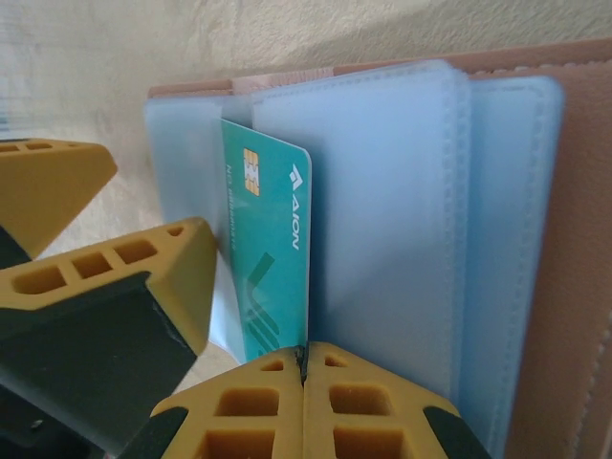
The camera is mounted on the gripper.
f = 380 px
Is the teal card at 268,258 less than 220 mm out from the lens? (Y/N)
Y

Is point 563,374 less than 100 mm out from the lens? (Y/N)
Y

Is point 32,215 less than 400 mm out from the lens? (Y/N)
Y

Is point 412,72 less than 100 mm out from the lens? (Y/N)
Y

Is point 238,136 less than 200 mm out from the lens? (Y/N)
Y

